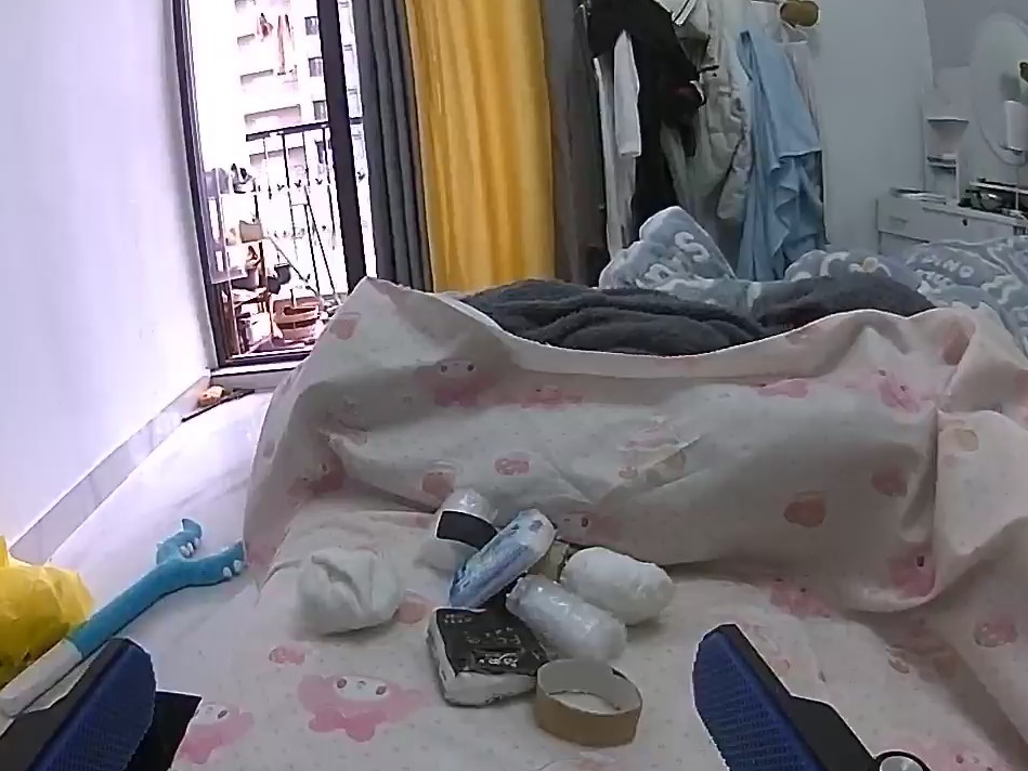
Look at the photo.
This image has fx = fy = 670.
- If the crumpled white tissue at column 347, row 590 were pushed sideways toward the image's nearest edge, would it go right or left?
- left
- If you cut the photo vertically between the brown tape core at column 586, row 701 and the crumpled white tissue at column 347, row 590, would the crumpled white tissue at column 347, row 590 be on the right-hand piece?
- no
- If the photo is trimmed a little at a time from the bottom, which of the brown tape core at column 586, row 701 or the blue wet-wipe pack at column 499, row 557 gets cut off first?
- the brown tape core
